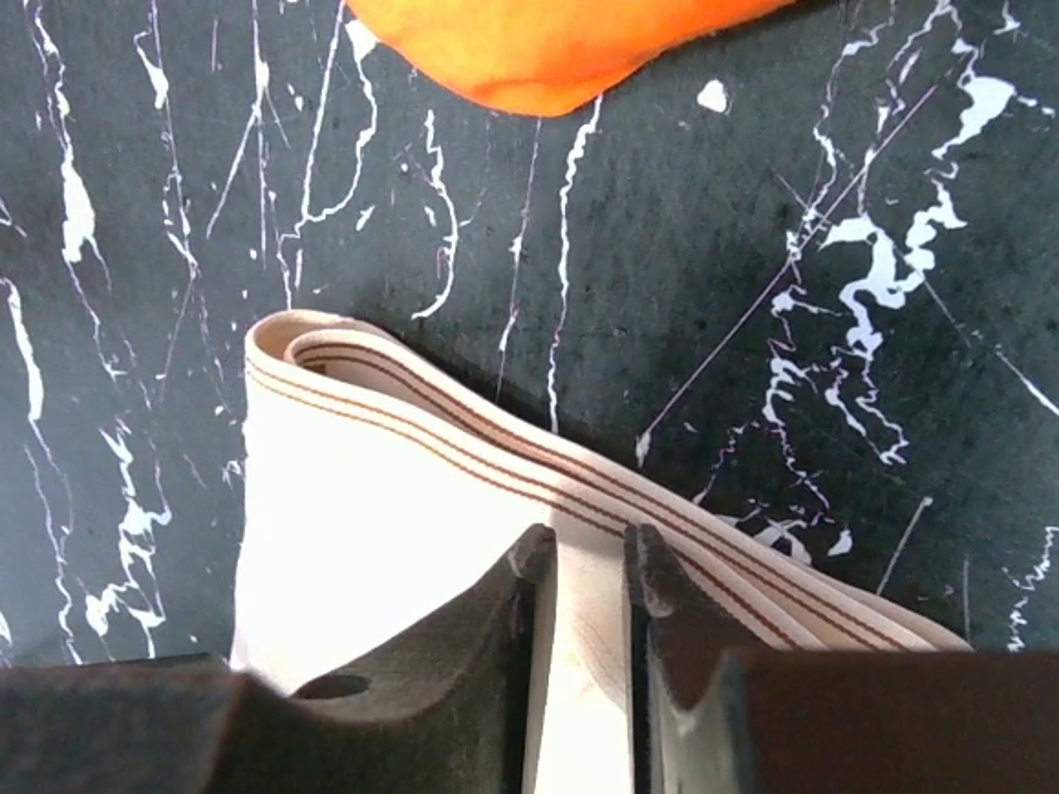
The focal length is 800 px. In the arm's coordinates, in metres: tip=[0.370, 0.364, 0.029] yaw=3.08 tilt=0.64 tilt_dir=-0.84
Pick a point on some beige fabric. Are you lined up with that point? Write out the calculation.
Beige fabric: pixel (401, 480)
Spot straight below the gripper: (590, 536)
Gap right in the picture: about -0.045 m
Gap up in the picture: about 0.002 m
Picture right, in the arm's axes = (cos(yaw), sin(yaw)) = (cos(3.08), sin(3.08)) = (-0.998, 0.062)
Picture up, in the arm's axes = (-sin(yaw), cos(yaw)) = (-0.062, -0.998)
Move = gap right * picture right + gap up * picture up = -0.045 * (-0.998, 0.062) + 0.002 * (-0.062, -0.998) = (0.045, -0.005) m
Goal = tip + move = (0.370, 0.364) + (0.045, -0.005) = (0.415, 0.359) m
Distance to move = sqrt(0.045^2 + (-0.005)^2) = 0.045 m
Lined up (within 0.02 m)? 0.045 >= 0.02, so no
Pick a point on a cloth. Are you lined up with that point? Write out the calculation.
Cloth: pixel (531, 55)
Spot straight below the gripper: (590, 536)
Gap right in the picture: about -0.002 m
Gap up in the picture: about 0.082 m
Picture right, in the arm's axes = (cos(yaw), sin(yaw)) = (cos(3.08), sin(3.08)) = (-0.998, 0.062)
Picture up, in the arm's axes = (-sin(yaw), cos(yaw)) = (-0.062, -0.998)
Move = gap right * picture right + gap up * picture up = -0.002 * (-0.998, 0.062) + 0.082 * (-0.062, -0.998) = (-0.003, -0.082) m
Goal = tip + move = (0.370, 0.364) + (-0.003, -0.082) = (0.367, 0.282) m
Distance to move = sqrt((-0.003)^2 + (-0.082)^2) = 0.082 m
Lined up (within 0.02 m)? 0.082 >= 0.02, so no
